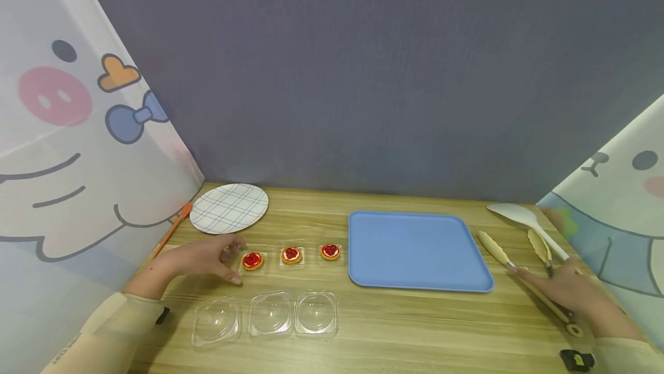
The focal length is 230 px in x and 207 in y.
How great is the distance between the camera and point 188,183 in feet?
2.11

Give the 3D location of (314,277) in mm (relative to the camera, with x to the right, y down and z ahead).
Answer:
(-42, 213, 496)

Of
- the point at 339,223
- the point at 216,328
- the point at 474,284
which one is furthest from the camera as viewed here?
the point at 339,223

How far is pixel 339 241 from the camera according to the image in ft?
1.83

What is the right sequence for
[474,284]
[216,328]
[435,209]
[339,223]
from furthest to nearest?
1. [435,209]
2. [339,223]
3. [474,284]
4. [216,328]

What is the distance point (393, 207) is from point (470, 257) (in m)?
0.22

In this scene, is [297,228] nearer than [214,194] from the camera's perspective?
Yes

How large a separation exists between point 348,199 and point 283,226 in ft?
0.64

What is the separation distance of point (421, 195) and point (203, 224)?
0.59 metres

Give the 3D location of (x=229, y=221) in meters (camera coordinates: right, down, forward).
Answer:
(-0.269, 0.098, 0.599)

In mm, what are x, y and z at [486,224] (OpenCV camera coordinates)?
(412, 112, 631)

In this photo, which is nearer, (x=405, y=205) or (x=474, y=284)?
(x=474, y=284)

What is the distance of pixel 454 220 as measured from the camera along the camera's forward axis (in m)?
0.61

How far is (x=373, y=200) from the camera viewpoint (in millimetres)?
664

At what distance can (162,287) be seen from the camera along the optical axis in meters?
0.38

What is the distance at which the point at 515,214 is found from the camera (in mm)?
626

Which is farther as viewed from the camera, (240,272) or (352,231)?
(352,231)

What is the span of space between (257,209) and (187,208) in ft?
0.61

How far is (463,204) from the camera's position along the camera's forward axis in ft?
2.24

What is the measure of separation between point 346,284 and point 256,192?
1.256ft

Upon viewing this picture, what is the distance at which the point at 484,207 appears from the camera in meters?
0.67

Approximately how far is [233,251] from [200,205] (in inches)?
8.10

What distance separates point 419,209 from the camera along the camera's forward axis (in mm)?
654
